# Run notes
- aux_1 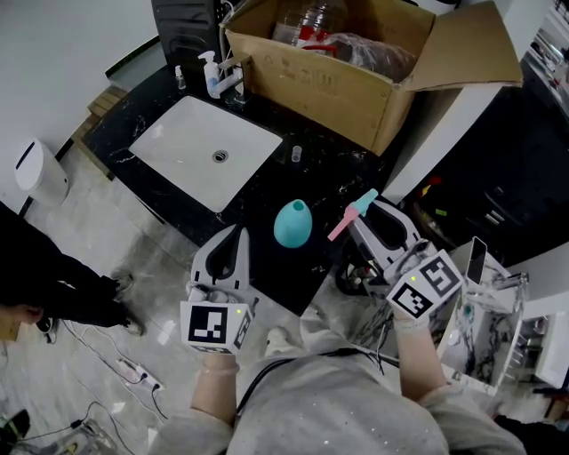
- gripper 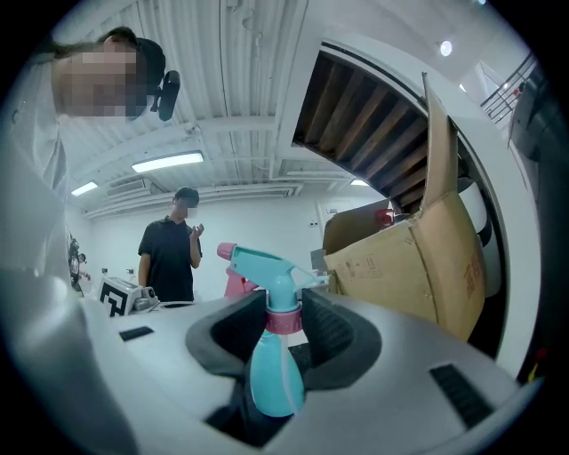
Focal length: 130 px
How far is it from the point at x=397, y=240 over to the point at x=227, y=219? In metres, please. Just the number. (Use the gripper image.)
2.8
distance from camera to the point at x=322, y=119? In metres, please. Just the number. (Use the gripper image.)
1.4
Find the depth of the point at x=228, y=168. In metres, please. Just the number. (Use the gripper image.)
2.3
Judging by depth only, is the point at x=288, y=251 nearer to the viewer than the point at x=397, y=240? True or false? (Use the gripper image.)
False
